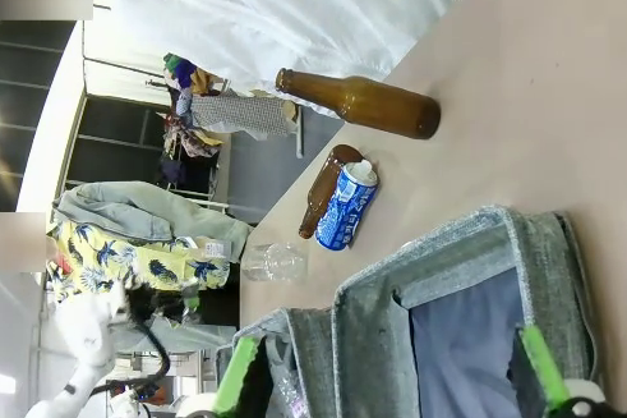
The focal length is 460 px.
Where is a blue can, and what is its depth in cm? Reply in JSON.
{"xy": [356, 187], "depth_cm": 61.8}
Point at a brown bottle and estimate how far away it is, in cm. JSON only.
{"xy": [370, 104], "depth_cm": 49.3}
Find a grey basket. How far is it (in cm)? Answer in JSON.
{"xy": [540, 257], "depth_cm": 30.1}
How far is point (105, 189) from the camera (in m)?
1.244
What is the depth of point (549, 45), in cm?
39.4
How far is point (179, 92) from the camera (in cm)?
249.7
